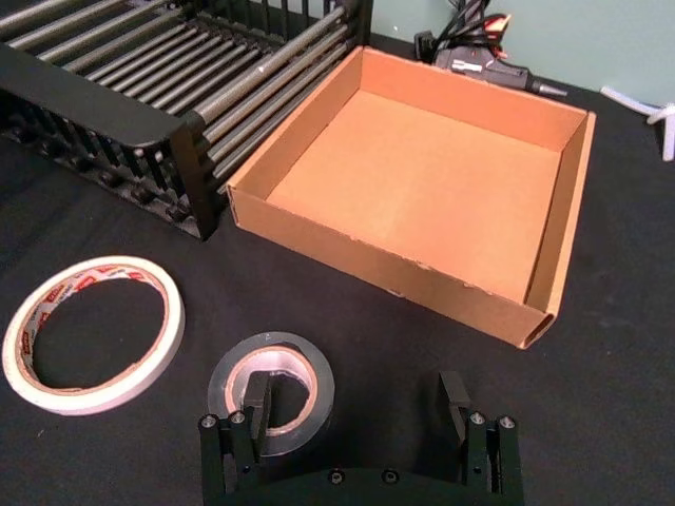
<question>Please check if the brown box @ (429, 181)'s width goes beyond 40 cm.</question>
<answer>No</answer>
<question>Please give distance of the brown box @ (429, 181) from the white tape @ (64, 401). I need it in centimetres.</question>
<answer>26.9 cm</answer>
